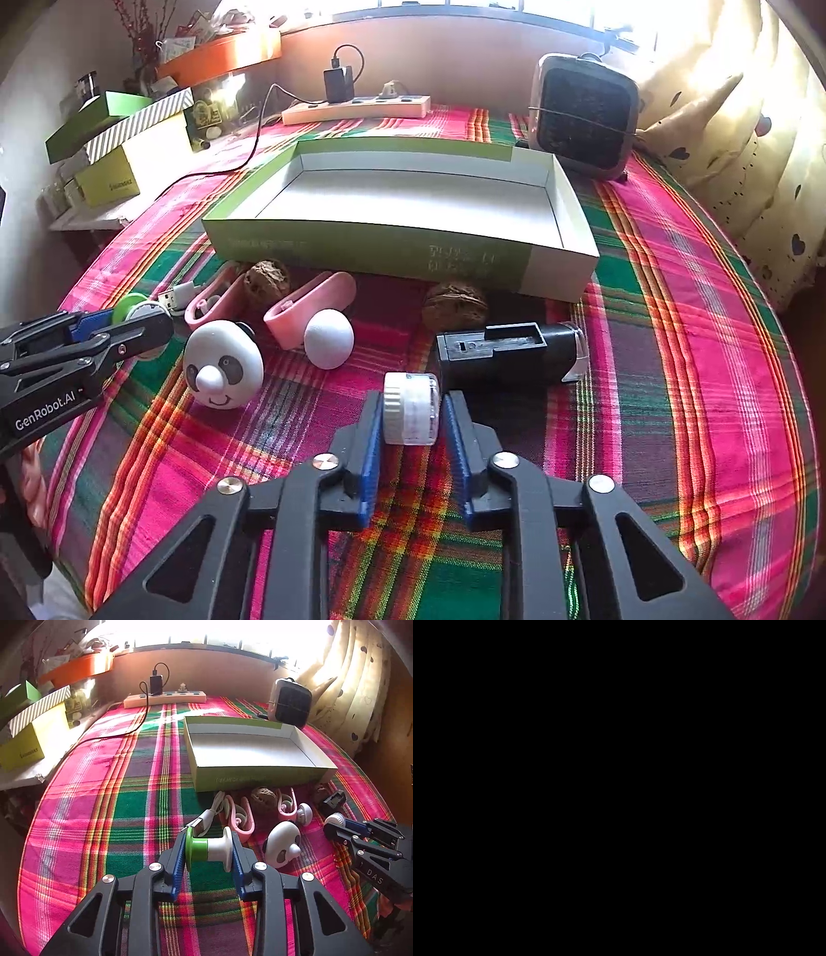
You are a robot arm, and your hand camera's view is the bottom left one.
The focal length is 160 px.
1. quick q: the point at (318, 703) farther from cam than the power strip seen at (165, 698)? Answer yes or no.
yes
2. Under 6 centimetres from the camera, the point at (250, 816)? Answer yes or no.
no
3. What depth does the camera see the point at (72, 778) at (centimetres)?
17.7
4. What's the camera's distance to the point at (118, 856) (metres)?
0.121
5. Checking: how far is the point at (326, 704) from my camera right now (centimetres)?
49.3
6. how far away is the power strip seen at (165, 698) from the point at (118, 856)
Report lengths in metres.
0.443
